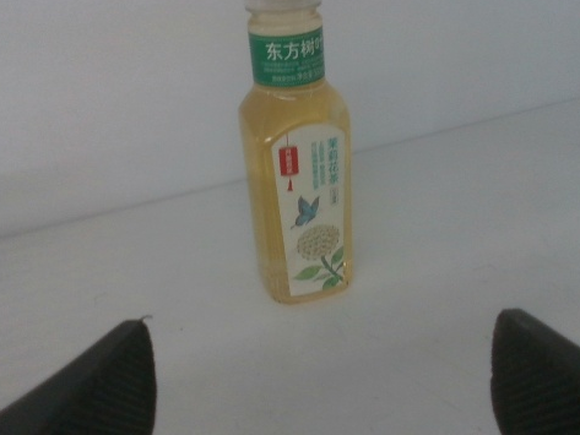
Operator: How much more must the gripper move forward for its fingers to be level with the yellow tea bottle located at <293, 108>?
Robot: 0.201 m
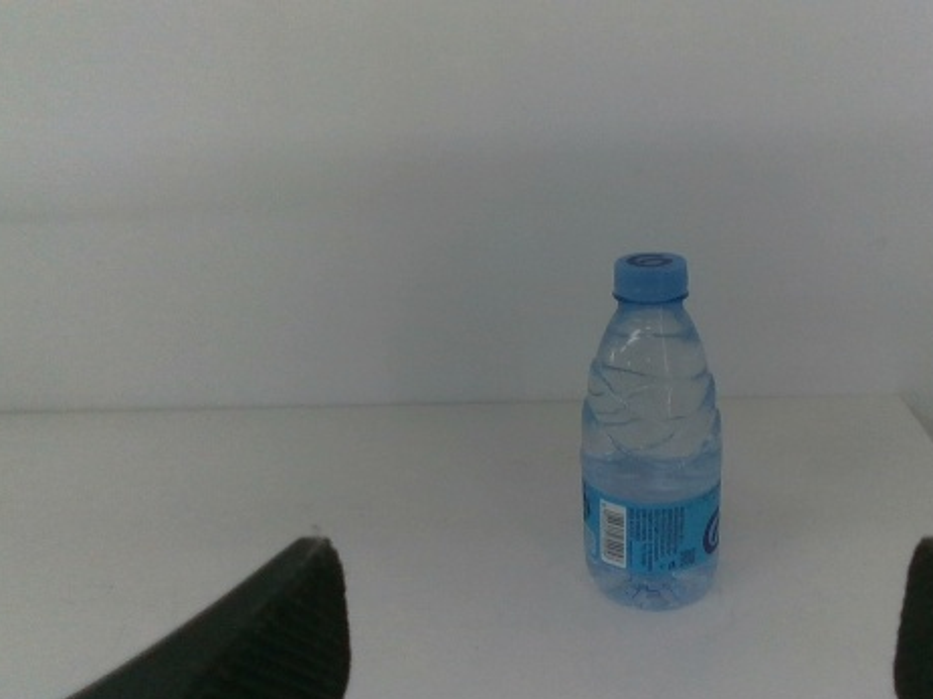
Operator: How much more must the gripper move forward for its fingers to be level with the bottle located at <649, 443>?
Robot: 0.260 m
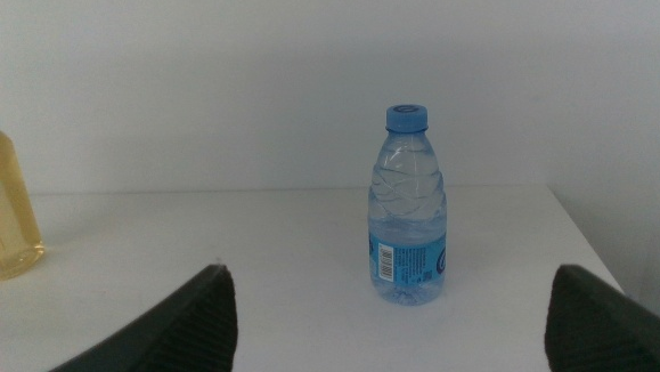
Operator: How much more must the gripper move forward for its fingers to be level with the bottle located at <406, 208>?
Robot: 0.261 m
